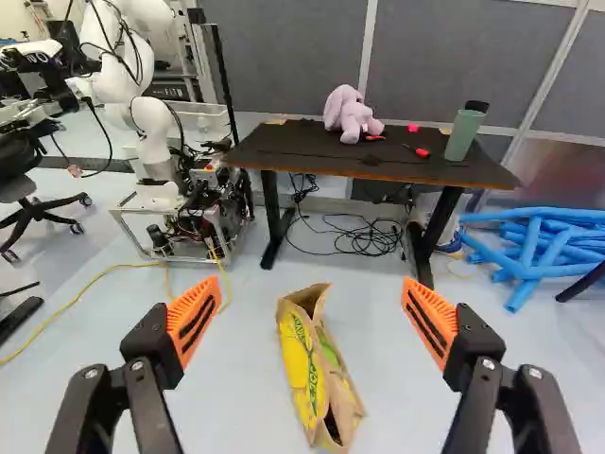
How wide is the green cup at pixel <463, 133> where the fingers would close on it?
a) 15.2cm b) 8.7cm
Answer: b
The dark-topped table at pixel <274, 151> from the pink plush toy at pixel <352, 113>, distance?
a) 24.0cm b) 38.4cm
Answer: b
